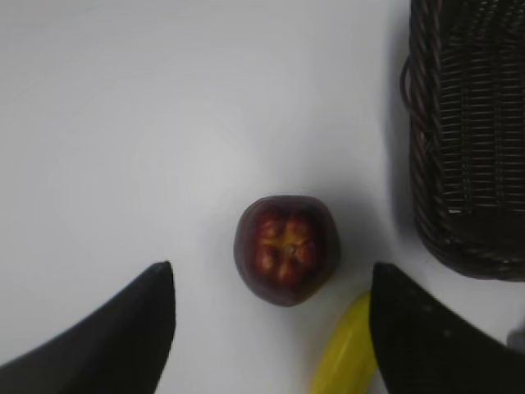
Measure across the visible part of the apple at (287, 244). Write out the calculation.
True size ≈ 6.6 cm
Edges: (287, 196), (287, 305)
Size in pixels = 305 - 196 = 109 px
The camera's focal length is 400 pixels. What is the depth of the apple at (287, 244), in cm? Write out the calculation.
Distance from the camera = focal length × true size / size in pixels = 400 × 6.6 / 109 = 24.2 cm
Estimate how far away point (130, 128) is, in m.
0.303
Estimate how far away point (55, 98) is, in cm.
30.7
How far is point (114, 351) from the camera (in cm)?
7.7
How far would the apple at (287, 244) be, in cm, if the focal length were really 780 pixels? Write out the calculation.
Distance from the camera = focal length × true size / size in pixels = 780 × 6.6 / 109 = 47.2 cm
